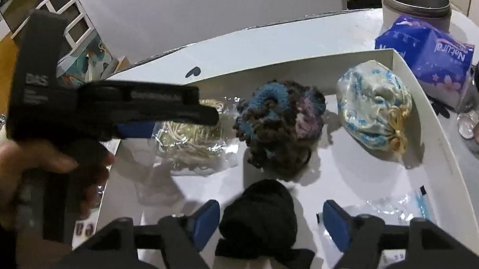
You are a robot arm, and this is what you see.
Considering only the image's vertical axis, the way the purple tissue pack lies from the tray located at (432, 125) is up.
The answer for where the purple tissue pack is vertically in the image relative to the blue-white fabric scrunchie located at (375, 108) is up.
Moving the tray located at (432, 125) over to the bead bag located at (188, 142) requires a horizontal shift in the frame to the left.
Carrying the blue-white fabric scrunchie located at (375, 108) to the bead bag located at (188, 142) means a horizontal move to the left in the frame.
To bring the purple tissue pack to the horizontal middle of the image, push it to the left.
